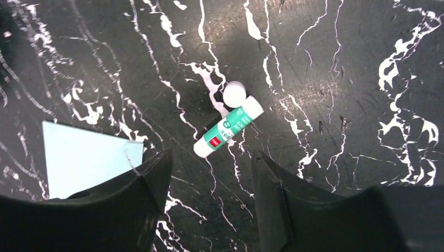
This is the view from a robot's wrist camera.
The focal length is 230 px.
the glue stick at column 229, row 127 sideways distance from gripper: 15mm to the right
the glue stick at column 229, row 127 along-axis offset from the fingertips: 51mm
